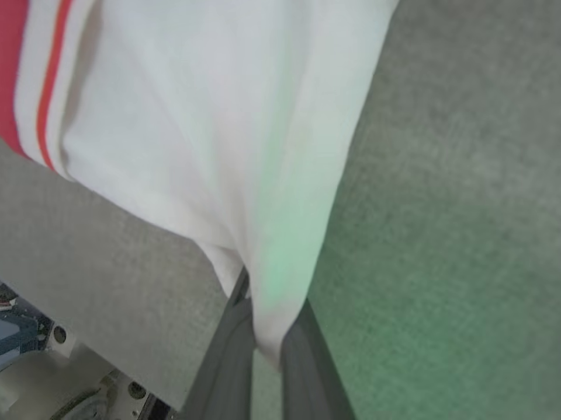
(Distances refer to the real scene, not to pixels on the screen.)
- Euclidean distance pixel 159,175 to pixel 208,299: 5.0 centimeters.
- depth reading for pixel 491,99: 8.0 centimeters.
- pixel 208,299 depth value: 10.9 centimeters.
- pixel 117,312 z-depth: 12.3 centimeters.
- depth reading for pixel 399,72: 8.3 centimeters.
